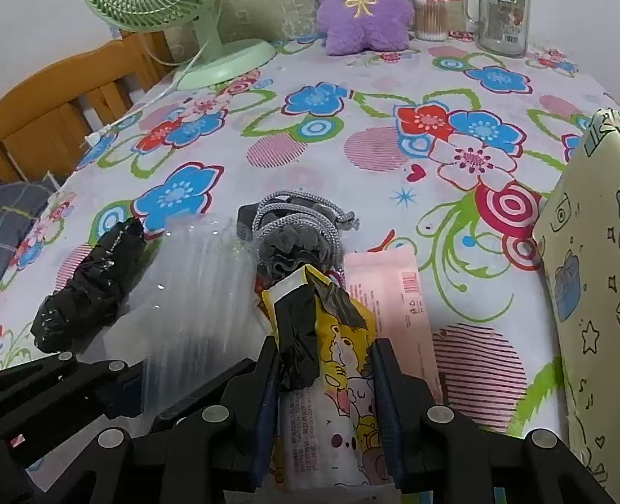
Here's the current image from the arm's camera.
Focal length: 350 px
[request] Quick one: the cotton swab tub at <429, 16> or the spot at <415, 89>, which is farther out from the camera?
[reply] cotton swab tub at <429, 16>
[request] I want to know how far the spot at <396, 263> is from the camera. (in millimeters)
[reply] 179
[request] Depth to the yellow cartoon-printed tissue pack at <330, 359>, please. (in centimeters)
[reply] 9.4
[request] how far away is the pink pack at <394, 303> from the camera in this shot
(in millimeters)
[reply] 164
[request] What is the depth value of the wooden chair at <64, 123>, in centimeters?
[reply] 67.3
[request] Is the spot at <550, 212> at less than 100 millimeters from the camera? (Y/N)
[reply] N
